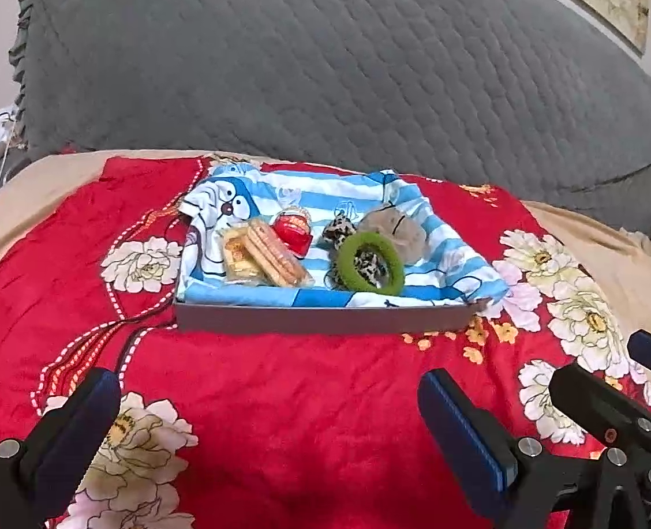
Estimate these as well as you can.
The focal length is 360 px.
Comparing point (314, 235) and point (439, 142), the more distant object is point (439, 142).
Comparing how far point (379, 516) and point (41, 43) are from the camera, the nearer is point (379, 516).
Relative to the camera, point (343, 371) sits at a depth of 30.3 cm.
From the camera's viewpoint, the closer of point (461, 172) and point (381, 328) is point (381, 328).
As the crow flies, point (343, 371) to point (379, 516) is 13.3 cm.
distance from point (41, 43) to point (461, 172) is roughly 100.3 cm
